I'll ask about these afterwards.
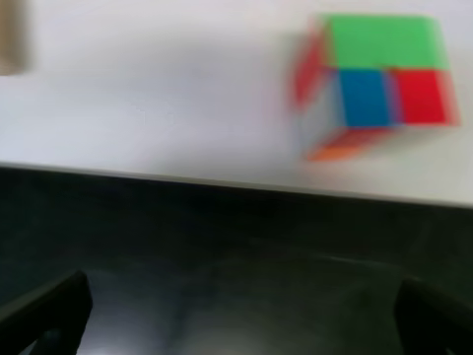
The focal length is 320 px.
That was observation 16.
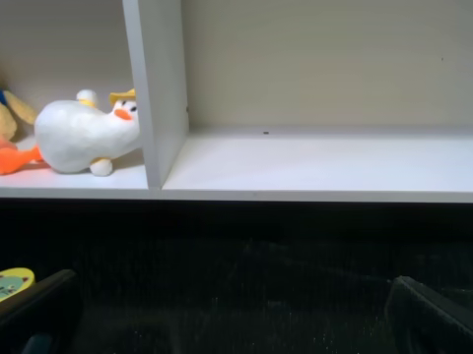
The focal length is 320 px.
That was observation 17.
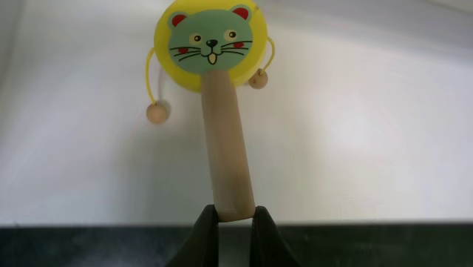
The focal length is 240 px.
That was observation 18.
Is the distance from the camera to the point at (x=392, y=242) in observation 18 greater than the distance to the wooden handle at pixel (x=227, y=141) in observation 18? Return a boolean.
true
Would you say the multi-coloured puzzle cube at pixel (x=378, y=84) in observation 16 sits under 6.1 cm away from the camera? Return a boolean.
false
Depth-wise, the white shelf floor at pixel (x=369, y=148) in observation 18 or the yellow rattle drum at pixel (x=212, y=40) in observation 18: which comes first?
the yellow rattle drum
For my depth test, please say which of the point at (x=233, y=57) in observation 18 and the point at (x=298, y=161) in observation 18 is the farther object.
the point at (x=298, y=161) in observation 18
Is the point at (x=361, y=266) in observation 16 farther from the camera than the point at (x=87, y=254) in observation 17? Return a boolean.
false
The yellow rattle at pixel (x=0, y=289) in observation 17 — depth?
29.4 cm
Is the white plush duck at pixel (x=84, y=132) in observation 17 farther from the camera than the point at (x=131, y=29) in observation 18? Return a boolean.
true
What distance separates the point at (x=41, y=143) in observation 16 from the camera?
16.4 cm
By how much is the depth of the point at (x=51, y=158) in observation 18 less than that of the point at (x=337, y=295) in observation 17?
16.8 cm
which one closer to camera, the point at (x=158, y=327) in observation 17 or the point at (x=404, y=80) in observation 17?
the point at (x=158, y=327) in observation 17
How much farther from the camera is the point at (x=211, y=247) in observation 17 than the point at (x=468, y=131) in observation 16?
16.4 cm
